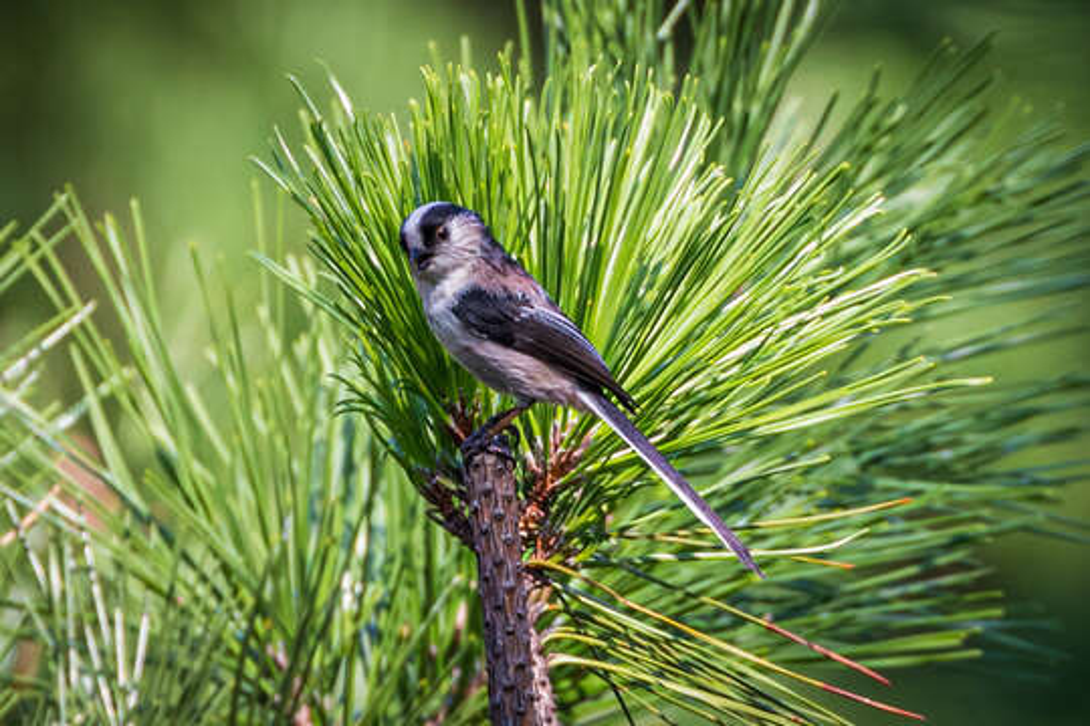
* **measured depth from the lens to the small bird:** 17 inches
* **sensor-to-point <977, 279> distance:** 20 inches
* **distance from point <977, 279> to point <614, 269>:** 6 inches
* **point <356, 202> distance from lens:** 16 inches
